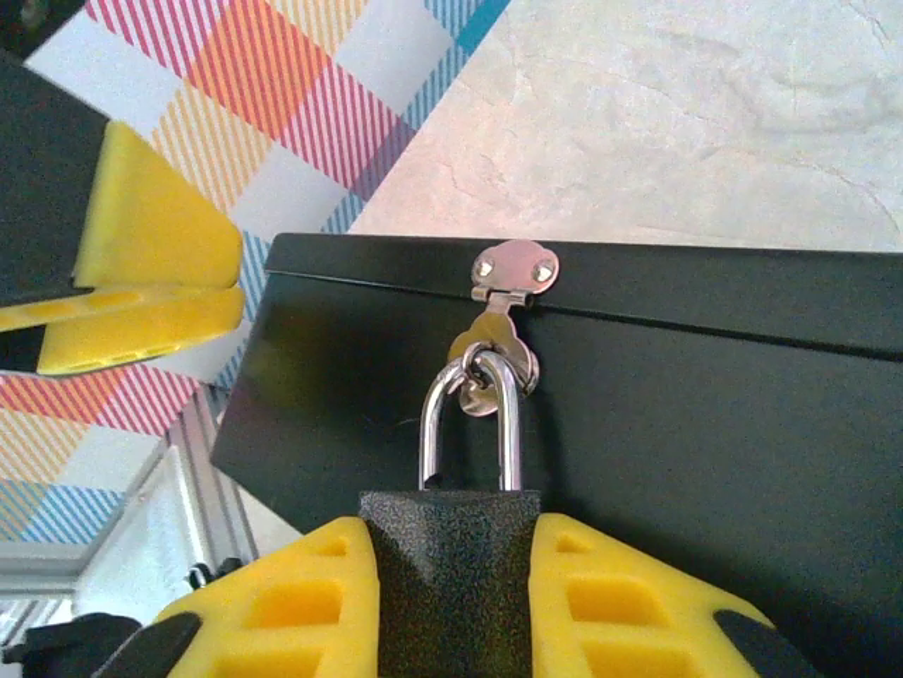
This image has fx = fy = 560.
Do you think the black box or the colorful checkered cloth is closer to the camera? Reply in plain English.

I'd say the black box.

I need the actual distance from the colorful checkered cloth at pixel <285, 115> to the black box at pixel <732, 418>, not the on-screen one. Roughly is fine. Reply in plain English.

Somewhere around 493 millimetres.

